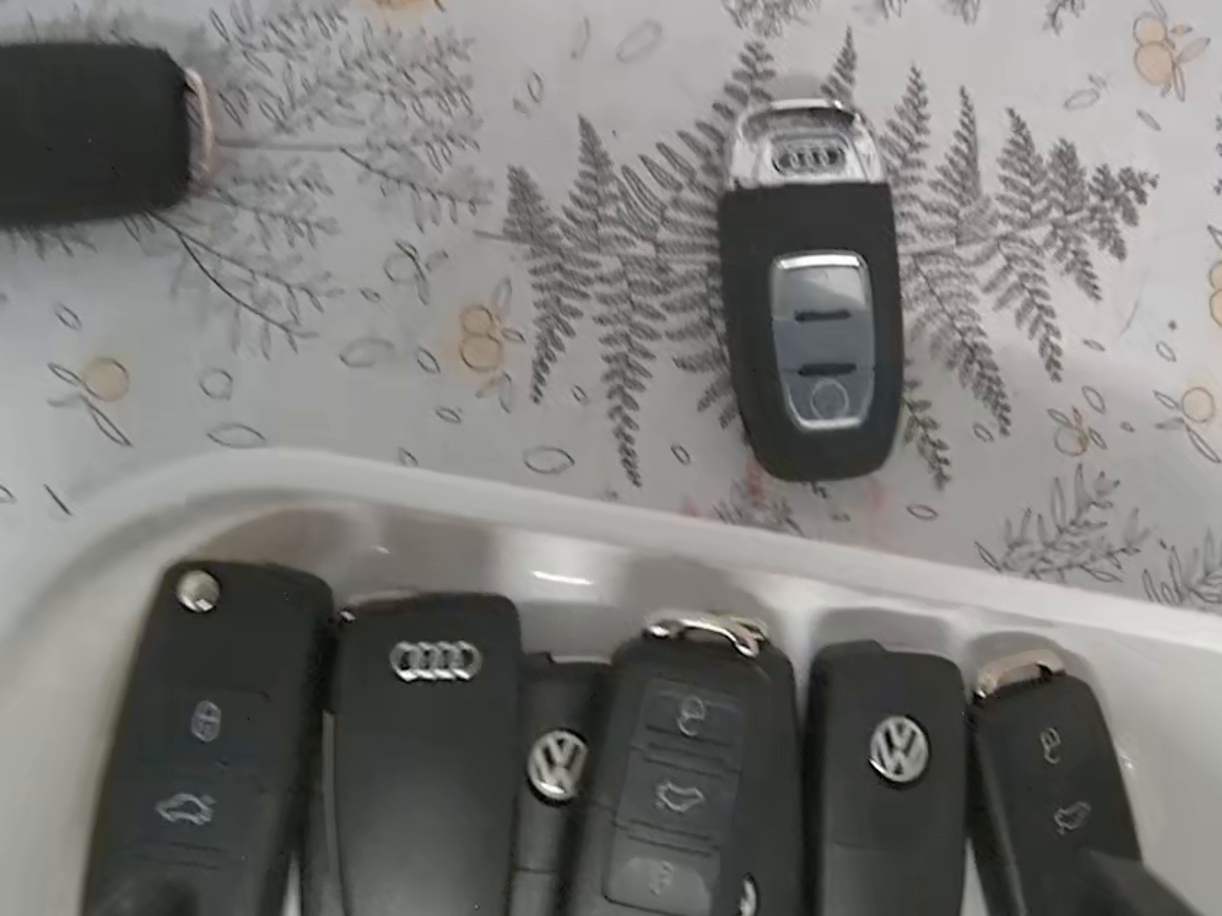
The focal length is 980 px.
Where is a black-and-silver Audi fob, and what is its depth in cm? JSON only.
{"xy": [813, 292], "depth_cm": 21.3}
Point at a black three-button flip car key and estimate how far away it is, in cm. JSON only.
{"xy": [679, 805], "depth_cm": 19.3}
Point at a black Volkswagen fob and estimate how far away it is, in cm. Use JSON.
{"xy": [15, 135], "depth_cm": 19.4}
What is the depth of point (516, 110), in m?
0.223
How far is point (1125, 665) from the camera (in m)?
0.230
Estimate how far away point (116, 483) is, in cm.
20.7
